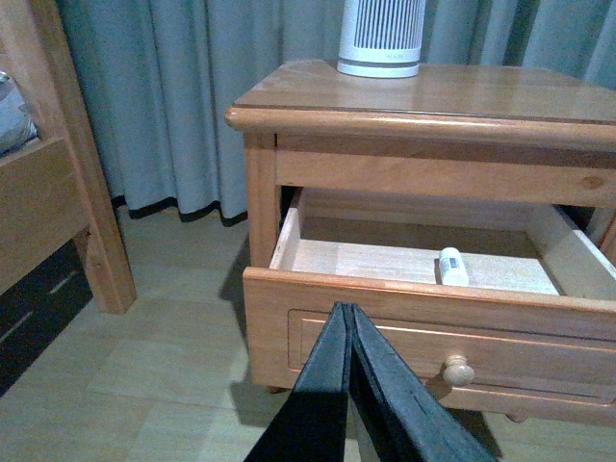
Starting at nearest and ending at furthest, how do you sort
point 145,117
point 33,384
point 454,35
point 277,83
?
1. point 277,83
2. point 33,384
3. point 454,35
4. point 145,117

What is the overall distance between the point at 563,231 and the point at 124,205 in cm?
112.7

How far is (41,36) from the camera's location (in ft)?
1.751

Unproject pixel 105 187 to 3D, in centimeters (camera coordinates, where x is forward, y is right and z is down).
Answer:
(70.6, -37.4, -9.1)

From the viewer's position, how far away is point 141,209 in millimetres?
1199

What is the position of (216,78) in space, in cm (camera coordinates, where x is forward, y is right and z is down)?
(92.1, -22.0, -38.1)

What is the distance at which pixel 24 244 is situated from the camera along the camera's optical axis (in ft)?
1.826

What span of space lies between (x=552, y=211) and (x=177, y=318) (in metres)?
0.695

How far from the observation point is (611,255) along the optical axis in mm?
436

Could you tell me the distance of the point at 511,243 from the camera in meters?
0.537

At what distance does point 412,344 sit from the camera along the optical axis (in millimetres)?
324

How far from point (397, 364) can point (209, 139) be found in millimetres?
1075

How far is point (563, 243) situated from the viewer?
1.495 ft

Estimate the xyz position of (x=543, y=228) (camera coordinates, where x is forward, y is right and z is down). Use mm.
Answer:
(507, 313, -11)

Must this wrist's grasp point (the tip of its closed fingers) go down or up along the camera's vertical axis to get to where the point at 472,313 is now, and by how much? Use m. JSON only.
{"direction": "down", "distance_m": 0.039}

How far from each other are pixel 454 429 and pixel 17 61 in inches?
27.97

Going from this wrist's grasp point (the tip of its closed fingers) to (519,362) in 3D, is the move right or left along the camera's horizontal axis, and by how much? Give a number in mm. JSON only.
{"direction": "right", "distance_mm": 170}

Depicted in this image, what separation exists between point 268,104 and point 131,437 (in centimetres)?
53.2

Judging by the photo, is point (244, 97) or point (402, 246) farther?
point (402, 246)

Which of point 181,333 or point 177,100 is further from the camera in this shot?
point 177,100

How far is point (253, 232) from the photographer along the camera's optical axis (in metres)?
0.483

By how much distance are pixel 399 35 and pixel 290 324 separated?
1.431 feet

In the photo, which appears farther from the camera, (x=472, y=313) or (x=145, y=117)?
(x=145, y=117)

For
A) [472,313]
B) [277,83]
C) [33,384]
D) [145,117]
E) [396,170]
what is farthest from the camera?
[145,117]

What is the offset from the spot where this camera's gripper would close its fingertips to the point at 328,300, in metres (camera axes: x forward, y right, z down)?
(0.208, 0.008, 0.030)

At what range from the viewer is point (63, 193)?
2.042ft

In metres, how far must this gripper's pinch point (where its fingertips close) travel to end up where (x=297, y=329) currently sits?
0.238
